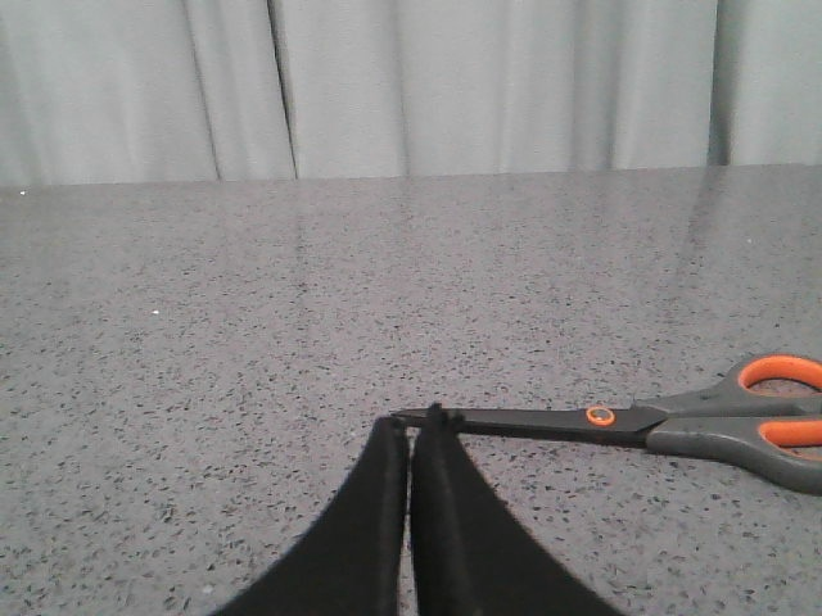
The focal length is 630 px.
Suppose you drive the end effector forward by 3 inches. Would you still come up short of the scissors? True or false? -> True.
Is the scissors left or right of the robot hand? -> right
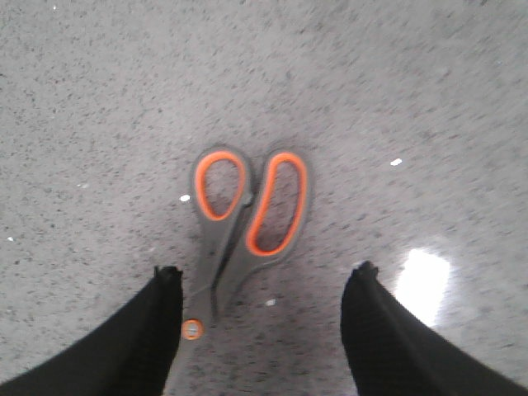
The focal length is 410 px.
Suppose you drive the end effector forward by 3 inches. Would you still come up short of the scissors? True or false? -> True.
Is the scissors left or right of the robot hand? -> left
